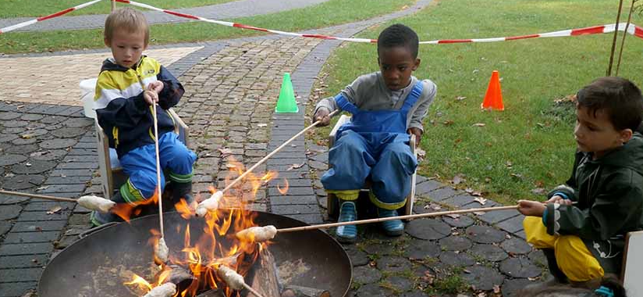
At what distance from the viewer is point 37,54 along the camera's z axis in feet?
32.5

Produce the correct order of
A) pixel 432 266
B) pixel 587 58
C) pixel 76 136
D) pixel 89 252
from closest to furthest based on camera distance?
pixel 89 252
pixel 432 266
pixel 76 136
pixel 587 58

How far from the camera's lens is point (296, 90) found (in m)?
8.07

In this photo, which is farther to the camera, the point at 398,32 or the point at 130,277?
the point at 398,32

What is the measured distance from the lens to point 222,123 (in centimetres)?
664

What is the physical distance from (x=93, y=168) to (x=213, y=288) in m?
3.04

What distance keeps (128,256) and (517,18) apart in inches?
489

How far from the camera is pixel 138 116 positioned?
13.6 ft

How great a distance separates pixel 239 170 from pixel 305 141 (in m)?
0.99

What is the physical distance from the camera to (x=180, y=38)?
1138 cm

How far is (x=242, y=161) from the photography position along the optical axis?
219 inches

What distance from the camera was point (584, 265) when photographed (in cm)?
314

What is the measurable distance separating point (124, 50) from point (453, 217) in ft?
9.07

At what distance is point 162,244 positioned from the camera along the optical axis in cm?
296

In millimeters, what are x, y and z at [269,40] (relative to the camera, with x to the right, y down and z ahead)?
(-1021, -2127, 11621)

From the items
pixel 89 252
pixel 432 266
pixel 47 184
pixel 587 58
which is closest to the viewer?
pixel 89 252

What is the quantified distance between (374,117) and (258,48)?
21.8 ft

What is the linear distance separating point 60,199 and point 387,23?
10759mm

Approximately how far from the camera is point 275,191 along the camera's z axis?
16.4ft

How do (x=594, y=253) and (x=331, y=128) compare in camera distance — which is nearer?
(x=594, y=253)

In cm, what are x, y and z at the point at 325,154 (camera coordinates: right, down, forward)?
(3, 6, 580)

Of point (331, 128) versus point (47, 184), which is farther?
point (331, 128)

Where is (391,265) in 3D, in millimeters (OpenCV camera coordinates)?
(472, 788, 3982)
